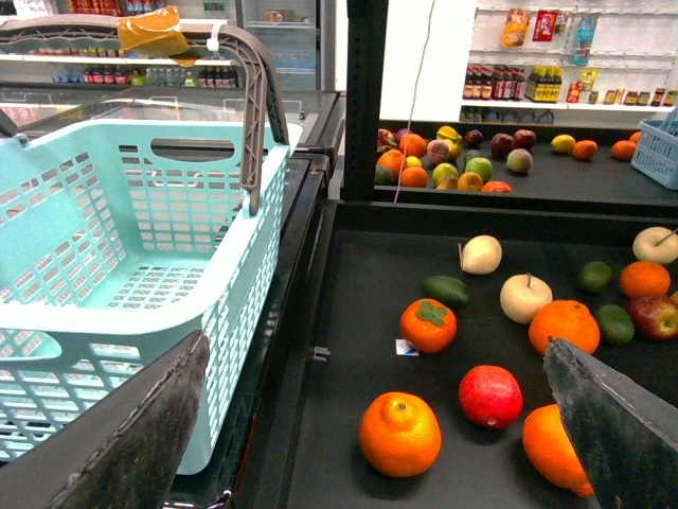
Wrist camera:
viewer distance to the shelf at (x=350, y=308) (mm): 759
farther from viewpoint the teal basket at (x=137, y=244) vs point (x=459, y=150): point (x=459, y=150)
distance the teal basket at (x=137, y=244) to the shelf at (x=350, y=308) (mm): 367
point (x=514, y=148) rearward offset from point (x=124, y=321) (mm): 1331
